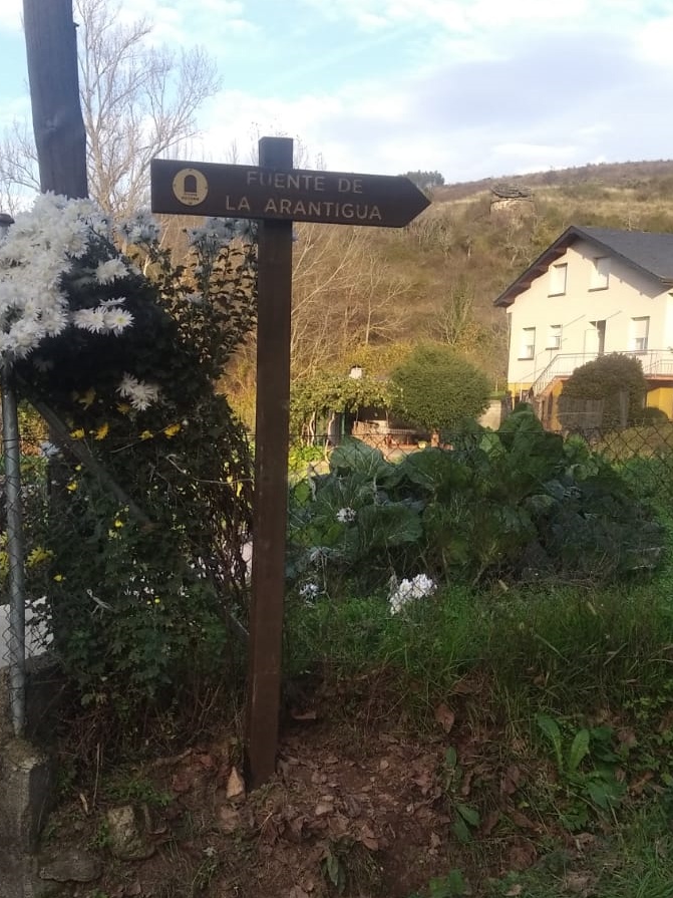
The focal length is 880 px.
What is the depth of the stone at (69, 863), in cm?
288.9
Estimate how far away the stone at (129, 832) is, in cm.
293.2
